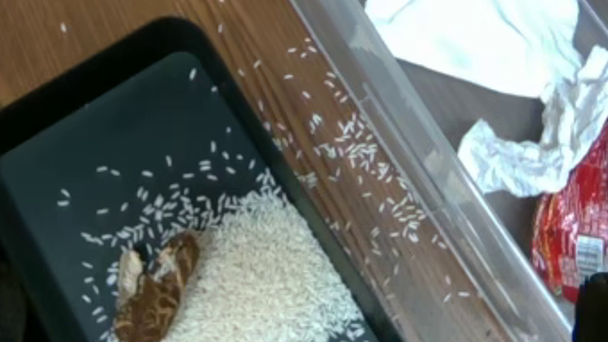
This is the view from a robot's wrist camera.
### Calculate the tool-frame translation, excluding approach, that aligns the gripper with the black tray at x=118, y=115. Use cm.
12.2cm left / 11.1cm down

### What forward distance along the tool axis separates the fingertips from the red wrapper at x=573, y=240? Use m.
0.210m

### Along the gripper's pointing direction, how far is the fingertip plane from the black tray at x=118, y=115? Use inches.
10.5in

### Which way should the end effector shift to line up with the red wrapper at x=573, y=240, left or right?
right

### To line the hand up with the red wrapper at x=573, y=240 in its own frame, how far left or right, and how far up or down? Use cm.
16.7cm right / 16.8cm down

